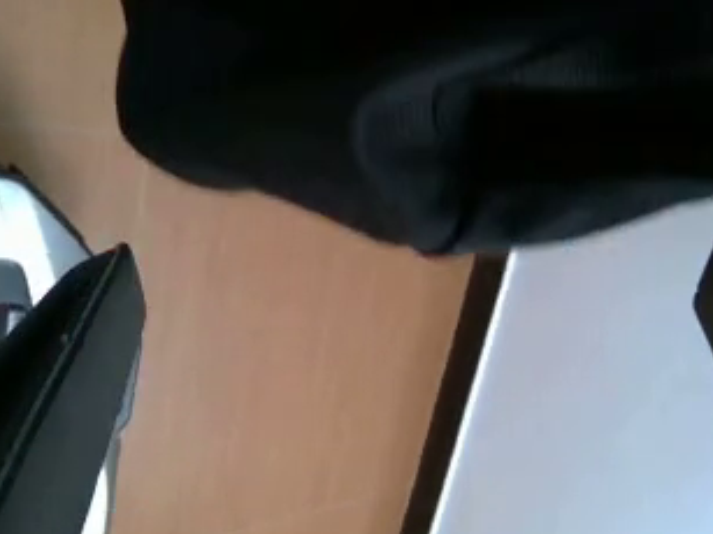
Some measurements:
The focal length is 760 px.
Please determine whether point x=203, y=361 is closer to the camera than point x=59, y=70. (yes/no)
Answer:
no
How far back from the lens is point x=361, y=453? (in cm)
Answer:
167
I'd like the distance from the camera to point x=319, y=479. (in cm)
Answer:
161
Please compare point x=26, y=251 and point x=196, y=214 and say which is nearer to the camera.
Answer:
point x=26, y=251
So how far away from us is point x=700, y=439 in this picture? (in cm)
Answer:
133
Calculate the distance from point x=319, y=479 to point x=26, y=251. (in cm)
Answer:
93
